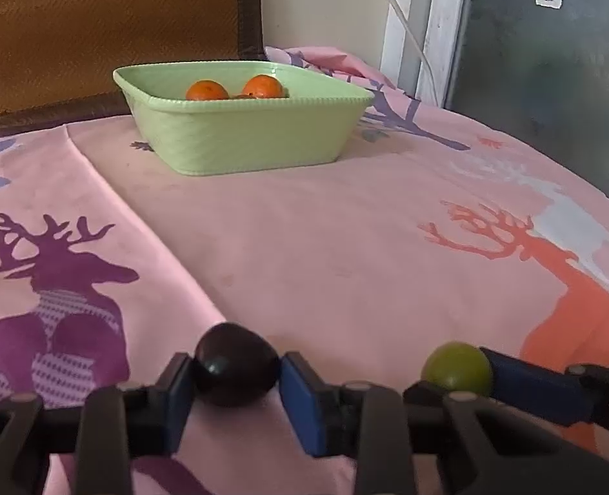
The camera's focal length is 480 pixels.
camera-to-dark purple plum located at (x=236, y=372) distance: 0.142 m
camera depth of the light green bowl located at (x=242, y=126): 0.294 m
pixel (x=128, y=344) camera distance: 0.169 m
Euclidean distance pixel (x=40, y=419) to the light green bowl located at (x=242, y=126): 0.238 m
